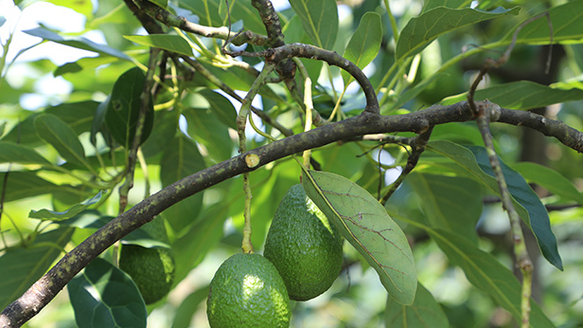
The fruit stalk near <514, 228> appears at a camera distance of 24.9 inches.
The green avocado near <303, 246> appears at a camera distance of 30.0 inches.
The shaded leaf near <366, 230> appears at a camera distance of 28.3 inches.
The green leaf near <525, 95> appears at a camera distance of 36.3 inches.
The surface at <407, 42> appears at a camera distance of 34.1 inches.
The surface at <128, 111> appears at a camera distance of 36.8 inches.
